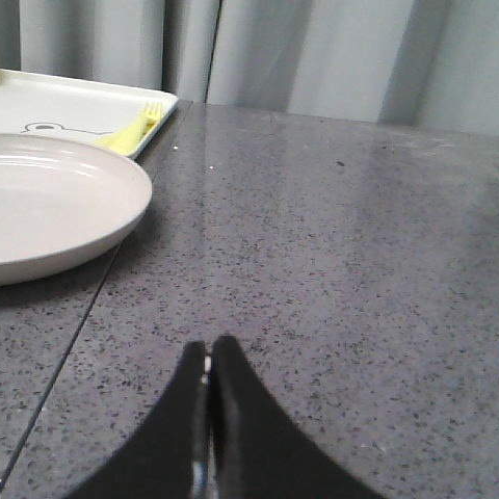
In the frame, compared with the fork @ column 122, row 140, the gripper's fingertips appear lower.
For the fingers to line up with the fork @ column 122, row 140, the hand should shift 82 millimetres left.
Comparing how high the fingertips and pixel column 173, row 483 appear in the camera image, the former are higher.
